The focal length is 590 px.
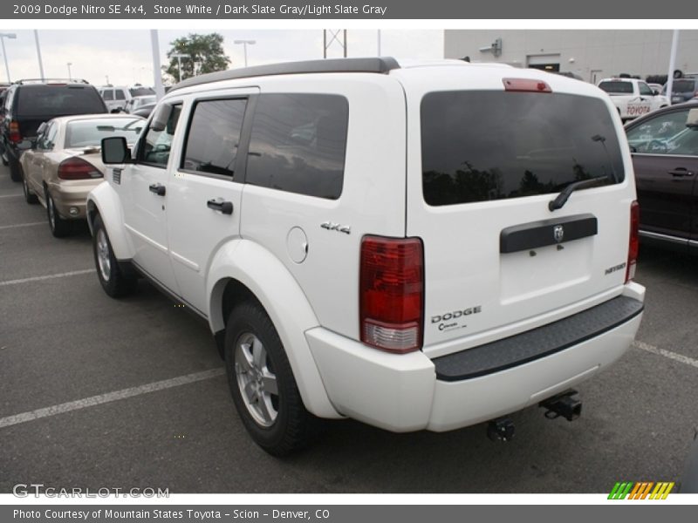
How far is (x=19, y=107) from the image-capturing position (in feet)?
40.1

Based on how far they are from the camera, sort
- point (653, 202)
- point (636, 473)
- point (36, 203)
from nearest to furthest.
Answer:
point (636, 473)
point (653, 202)
point (36, 203)

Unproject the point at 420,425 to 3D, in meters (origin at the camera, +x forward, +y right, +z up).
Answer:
(2.36, 0.29, -0.66)

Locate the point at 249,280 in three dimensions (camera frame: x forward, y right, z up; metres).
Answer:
(2.83, -0.48, -0.09)

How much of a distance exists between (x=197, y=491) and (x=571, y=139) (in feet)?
8.06

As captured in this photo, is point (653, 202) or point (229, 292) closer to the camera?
point (229, 292)

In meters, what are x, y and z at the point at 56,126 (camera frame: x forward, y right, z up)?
(8.63, -4.28, 1.97)

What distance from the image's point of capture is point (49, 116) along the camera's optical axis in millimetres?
12523

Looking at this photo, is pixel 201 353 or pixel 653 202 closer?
pixel 201 353

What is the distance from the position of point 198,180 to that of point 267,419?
143cm

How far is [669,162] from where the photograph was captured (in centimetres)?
577

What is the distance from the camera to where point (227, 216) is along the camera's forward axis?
123 inches

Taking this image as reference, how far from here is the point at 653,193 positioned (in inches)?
231

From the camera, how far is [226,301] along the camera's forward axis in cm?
336

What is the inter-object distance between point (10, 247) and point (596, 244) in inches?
296

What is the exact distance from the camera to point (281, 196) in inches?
107

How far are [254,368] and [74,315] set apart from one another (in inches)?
114

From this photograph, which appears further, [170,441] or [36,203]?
[36,203]

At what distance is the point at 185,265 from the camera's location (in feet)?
12.2

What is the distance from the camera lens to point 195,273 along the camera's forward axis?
3586 millimetres

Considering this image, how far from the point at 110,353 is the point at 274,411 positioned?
6.45 feet

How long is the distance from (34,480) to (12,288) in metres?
3.77

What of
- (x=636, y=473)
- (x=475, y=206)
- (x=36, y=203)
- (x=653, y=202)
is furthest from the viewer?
(x=36, y=203)
